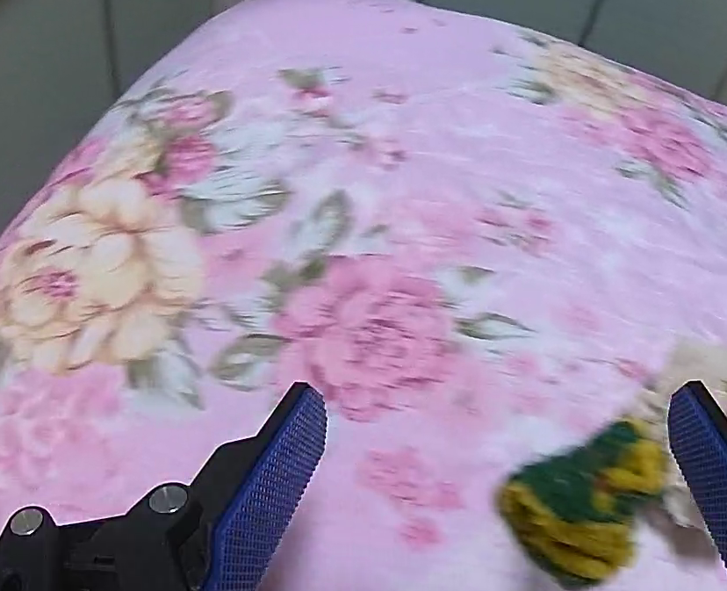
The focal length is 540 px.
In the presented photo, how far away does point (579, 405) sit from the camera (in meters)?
0.207

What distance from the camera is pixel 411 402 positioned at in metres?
0.202

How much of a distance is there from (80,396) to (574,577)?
192 mm

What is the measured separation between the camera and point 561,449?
0.194 metres

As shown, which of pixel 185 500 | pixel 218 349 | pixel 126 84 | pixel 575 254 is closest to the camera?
pixel 185 500

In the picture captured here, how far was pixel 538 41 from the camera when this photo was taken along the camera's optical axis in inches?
15.25

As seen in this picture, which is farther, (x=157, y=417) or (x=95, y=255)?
(x=95, y=255)

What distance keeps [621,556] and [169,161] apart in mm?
265

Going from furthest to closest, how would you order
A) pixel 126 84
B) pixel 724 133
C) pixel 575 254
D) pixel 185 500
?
pixel 126 84 > pixel 724 133 > pixel 575 254 > pixel 185 500

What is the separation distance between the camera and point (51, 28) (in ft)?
1.624

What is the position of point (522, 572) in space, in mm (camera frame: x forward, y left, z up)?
(163, -49, -96)

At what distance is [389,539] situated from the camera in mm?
170

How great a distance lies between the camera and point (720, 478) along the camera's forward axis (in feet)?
0.247

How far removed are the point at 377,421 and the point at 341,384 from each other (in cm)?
2.0

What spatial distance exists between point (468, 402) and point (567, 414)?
0.042 metres

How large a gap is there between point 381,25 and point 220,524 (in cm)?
36.5

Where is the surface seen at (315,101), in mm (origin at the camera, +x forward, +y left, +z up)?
(303, 31, 112)

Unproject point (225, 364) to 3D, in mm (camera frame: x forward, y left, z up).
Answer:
(205, 54, -27)

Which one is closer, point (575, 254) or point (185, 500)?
point (185, 500)

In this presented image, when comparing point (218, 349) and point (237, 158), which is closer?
point (218, 349)

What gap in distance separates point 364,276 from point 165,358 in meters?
0.093

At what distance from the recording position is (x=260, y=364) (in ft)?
0.678

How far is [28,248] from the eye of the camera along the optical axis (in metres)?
0.222
